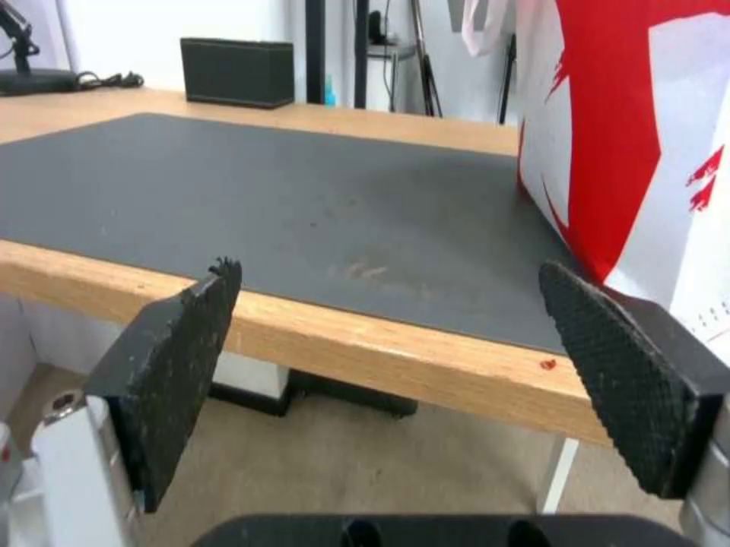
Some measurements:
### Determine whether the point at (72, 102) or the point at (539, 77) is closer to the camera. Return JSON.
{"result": "point at (539, 77)"}

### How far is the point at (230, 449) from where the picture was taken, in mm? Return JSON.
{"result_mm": 1119}

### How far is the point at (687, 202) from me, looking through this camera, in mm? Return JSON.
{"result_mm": 201}

